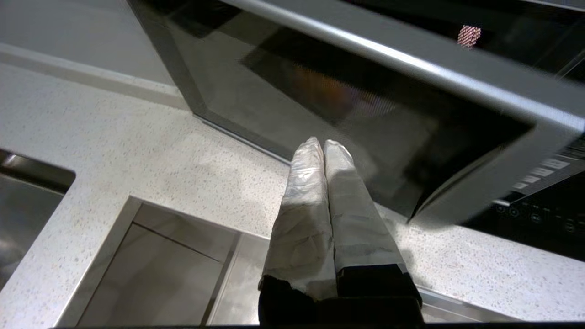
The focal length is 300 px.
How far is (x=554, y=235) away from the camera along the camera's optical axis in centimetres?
41.4

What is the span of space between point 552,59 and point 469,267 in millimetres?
287

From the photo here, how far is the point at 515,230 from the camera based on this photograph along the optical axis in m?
0.42

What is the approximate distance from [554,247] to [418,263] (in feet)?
0.62

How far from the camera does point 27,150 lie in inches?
19.46

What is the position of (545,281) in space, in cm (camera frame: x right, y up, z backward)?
(33.8, -15.0, -39.3)

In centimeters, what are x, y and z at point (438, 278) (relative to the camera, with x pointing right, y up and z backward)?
(19.9, -14.8, -40.1)

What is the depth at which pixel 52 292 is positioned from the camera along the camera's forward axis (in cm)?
40.8

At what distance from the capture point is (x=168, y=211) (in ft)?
1.51

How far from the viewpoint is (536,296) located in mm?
386

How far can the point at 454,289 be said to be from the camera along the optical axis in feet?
1.30

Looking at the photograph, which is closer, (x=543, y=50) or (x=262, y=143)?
(x=543, y=50)

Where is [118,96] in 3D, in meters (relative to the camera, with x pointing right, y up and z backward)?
(-0.316, 0.132, -0.540)

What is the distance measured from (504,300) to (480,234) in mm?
88

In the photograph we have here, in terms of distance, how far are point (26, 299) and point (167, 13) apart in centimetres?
42.7

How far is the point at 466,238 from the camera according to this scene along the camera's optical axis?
1.384 ft

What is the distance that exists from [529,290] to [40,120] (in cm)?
80.2

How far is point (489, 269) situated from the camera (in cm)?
40.3

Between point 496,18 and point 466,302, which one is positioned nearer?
point 496,18

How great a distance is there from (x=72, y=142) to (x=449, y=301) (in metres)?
0.63

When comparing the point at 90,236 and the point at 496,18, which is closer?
the point at 496,18
